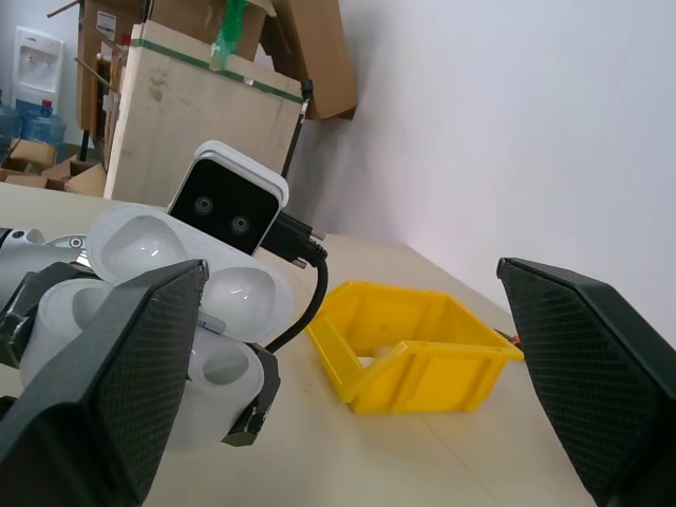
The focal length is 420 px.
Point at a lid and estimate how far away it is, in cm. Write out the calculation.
Pixel: (134, 240)
Opposite edges: (92, 227), (291, 318)
Size in pixels = √((291 - 92)² + (318 - 227)²) = 219 px
Actual size ≈ 5.8 cm
Distance = focal length · actual size / size in pixels = 420 · 5.8 / 219 = 11.1 cm
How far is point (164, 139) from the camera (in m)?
0.949
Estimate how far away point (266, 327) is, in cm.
12.4
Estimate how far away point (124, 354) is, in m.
0.063
